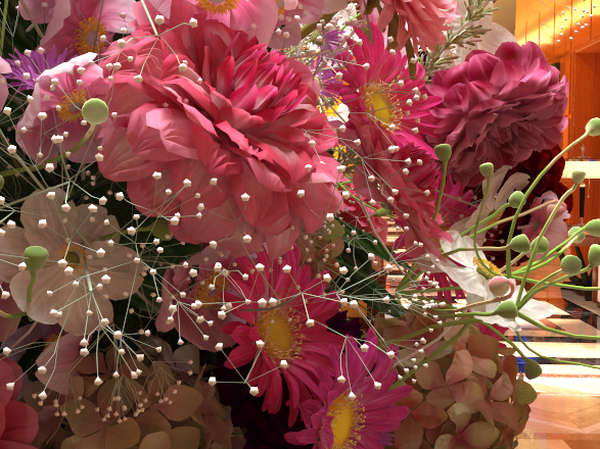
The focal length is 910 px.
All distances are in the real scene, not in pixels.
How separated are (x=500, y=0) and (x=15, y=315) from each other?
16157 mm

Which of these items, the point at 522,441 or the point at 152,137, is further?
the point at 522,441

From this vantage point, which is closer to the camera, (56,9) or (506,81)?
(56,9)

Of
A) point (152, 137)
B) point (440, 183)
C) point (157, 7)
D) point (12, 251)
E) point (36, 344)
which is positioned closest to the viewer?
point (152, 137)

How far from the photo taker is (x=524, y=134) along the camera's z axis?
54 cm

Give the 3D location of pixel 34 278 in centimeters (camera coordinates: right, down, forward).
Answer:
(-10, 2, 33)

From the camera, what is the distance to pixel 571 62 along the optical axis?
36.4 ft

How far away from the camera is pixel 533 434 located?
1156mm

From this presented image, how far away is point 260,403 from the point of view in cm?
48

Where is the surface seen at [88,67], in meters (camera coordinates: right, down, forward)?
(-0.08, -0.06, 0.35)

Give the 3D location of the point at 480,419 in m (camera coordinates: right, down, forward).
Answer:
(0.10, 0.11, 0.51)

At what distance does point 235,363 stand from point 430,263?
0.39 ft

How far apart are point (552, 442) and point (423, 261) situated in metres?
0.74

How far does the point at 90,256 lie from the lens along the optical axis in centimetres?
34

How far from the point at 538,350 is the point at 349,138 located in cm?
554

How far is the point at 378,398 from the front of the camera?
435mm

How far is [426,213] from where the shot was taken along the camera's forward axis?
18.8 inches

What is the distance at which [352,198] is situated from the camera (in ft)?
2.61

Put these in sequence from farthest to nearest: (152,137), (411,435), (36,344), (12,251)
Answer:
(411,435), (36,344), (12,251), (152,137)

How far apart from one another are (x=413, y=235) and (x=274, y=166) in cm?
11

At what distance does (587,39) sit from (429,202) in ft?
35.0

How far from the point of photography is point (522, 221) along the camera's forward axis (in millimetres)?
582

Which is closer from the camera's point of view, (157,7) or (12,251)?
(12,251)
